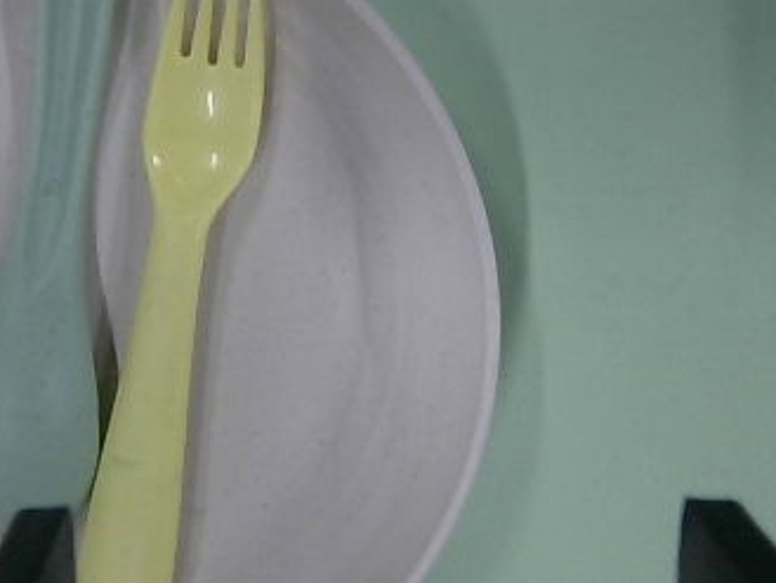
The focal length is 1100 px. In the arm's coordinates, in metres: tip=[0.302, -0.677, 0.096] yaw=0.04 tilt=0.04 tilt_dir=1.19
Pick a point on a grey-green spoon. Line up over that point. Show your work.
Grey-green spoon: at (20, 416)
Spot straight below the gripper: (339, 370)
Gap right in the image ≈ -0.073 m
Gap up in the image ≈ -0.007 m
Image right, in the arm's axes = (cos(yaw), sin(yaw)) = (cos(0.04), sin(0.04)) = (0.999, 0.040)
Image up, in the arm's axes = (-sin(yaw), cos(yaw)) = (-0.040, 0.999)
Move = gap right · image right + gap up · image up = -0.073 · (0.999, 0.040) + (-0.007) · (-0.040, 0.999) = (-0.073, -0.010) m
New position = tip + move = (0.302, -0.677) + (-0.073, -0.010) = (0.229, -0.687) m
Distance to move = √((-0.073)² + (-0.010)²) = 0.074 m
Already lined up (within 0.02 m)? 0.074 ≥ 0.02, so no
